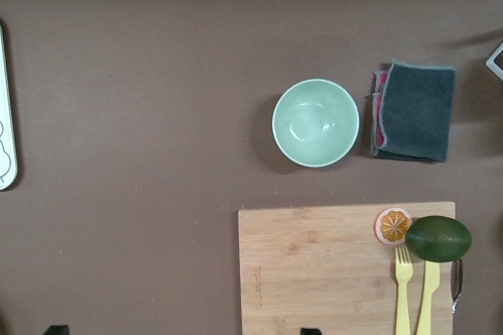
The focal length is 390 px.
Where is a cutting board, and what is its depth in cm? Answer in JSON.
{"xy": [316, 264], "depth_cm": 59.3}
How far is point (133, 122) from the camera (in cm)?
58.7
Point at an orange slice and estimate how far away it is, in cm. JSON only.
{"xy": [394, 219], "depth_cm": 58.2}
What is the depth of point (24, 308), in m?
0.615
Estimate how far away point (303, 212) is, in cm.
58.6
